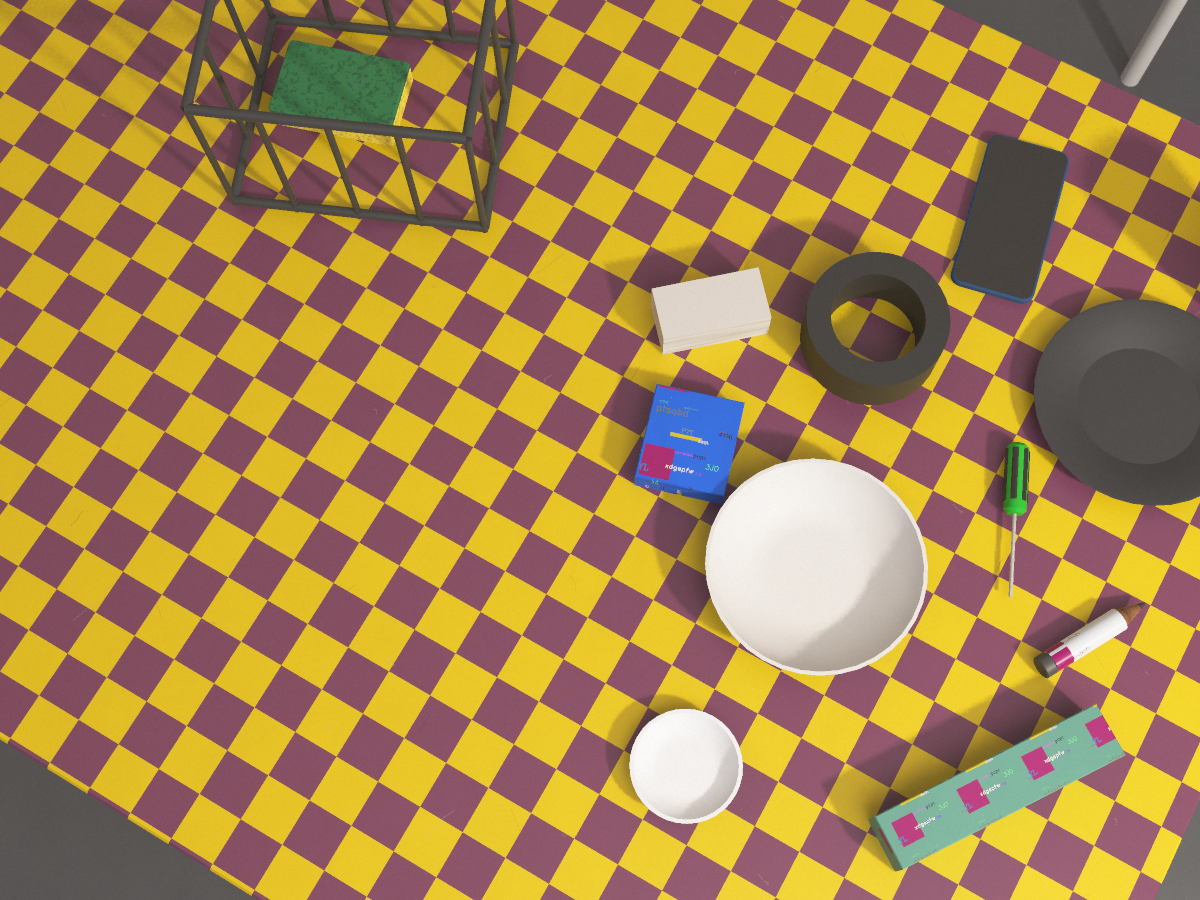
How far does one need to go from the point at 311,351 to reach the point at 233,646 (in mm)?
253

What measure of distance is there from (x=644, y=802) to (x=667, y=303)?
39.8 cm

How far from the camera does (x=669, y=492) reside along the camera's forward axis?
4.126 ft

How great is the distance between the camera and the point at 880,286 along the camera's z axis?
4.213 ft

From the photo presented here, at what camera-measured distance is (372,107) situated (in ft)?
4.39

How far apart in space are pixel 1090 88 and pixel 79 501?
93.1cm

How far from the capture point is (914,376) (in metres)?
1.24

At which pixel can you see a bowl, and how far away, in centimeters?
(686, 766), 119.0 centimeters

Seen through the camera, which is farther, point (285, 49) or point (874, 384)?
point (285, 49)

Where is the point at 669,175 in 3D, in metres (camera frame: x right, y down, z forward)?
(0.060, -0.237, 1.345)

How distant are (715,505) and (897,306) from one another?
232 mm

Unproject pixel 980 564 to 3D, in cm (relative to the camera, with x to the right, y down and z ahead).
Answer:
(30.3, 9.1, 123.8)

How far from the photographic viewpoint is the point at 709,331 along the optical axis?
1.27m

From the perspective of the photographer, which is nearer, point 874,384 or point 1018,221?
point 874,384

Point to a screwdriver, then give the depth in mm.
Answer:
[1015, 491], 1236 mm

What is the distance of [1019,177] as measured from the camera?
1330mm

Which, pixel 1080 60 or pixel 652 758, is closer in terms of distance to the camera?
pixel 652 758

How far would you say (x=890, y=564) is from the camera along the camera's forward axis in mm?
1226

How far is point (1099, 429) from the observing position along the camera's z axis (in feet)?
4.15
